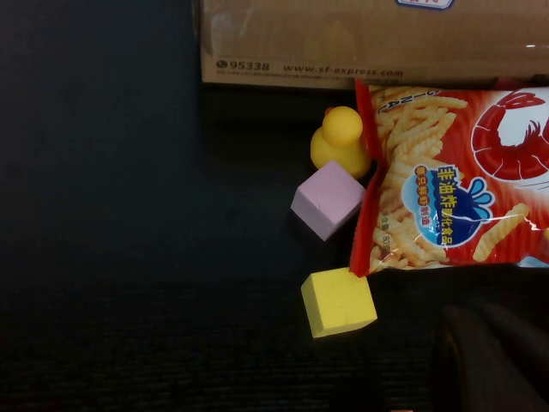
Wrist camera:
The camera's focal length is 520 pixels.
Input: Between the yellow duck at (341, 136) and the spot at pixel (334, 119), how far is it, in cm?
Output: 1.3 centimeters.
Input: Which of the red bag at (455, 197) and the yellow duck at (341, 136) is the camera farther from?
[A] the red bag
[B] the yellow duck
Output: [B]
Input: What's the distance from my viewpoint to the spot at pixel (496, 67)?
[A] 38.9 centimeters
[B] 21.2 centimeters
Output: [A]
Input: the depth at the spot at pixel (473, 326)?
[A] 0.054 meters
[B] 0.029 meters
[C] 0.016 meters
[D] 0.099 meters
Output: [D]
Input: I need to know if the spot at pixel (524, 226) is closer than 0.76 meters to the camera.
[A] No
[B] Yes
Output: [B]
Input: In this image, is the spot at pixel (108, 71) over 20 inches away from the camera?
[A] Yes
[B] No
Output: [B]
